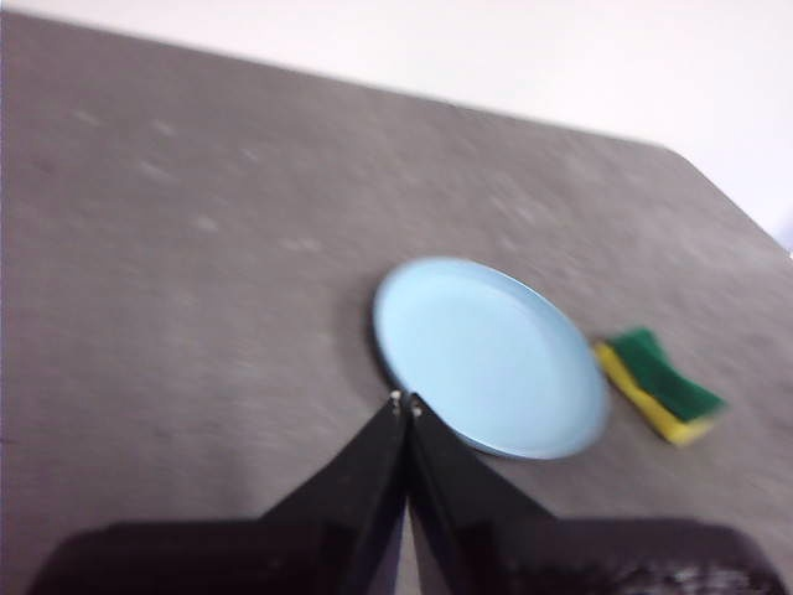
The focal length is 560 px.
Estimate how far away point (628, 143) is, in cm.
104.5
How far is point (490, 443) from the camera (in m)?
0.399
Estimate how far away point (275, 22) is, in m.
0.693
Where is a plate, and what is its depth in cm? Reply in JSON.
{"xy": [490, 357], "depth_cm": 46.8}
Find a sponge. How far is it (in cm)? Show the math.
Location: (657, 386)
Endpoints: (634, 405), (672, 365)
Apparent size = √((672 - 634)² + (405 - 365)²) = 55 px
Physical size ≈ 4.8 cm
Distance = focal length · physical size / apparent size = 560 · 4.8 / 55 = 48.9 cm
